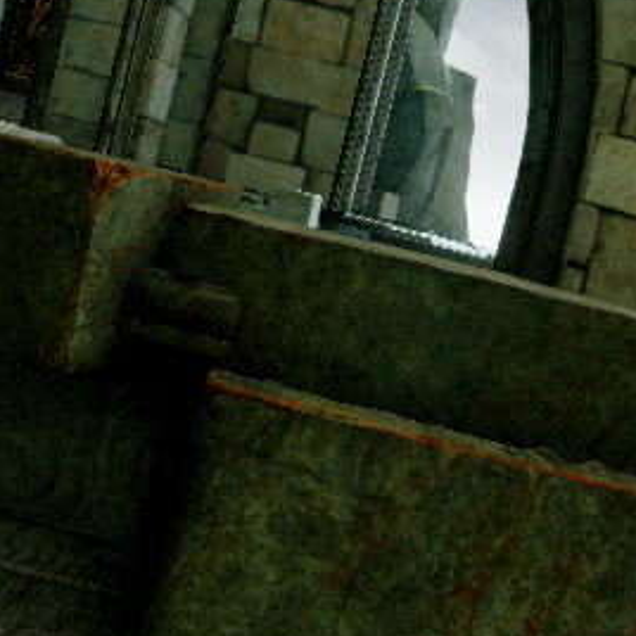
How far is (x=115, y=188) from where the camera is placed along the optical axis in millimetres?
1661

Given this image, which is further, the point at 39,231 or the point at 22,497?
the point at 22,497

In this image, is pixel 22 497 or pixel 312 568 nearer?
pixel 312 568

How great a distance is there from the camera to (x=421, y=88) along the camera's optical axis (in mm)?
15902

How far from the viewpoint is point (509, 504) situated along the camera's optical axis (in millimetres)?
1756

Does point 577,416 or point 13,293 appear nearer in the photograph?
point 13,293

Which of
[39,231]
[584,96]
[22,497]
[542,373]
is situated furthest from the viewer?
[584,96]

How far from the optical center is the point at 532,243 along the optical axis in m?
5.71

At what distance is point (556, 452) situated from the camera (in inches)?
72.3

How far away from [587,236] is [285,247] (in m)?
4.36

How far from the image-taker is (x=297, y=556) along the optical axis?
1.84 m

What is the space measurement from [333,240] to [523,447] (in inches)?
26.7

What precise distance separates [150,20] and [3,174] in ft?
15.3

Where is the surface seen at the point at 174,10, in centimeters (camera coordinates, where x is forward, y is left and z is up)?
(588, 112, 245)

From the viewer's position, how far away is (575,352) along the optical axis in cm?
179

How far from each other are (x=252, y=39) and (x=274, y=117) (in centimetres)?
107

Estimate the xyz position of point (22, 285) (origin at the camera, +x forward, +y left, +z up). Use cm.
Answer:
(167, 62, 8)

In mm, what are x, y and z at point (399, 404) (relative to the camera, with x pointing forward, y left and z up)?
(1865, -206, -201)

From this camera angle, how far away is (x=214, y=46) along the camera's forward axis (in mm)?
9790

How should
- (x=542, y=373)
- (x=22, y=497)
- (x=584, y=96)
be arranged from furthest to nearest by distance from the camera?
(x=584, y=96)
(x=22, y=497)
(x=542, y=373)

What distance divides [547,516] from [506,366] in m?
0.35

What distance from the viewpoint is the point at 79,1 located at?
5.70m

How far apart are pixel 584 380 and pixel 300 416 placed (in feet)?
2.23
